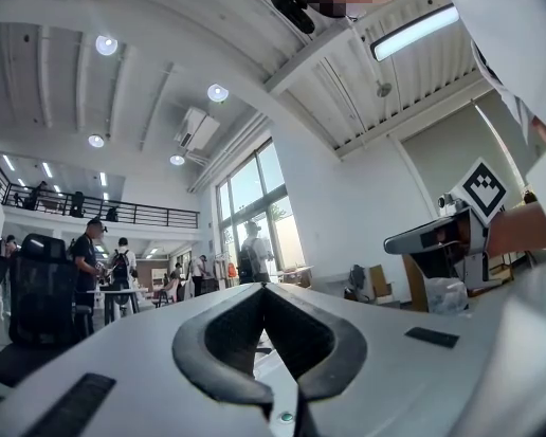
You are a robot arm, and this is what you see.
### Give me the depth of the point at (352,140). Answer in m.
~2.80 m

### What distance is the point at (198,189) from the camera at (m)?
~7.36 m

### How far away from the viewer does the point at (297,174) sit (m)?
~3.75 m

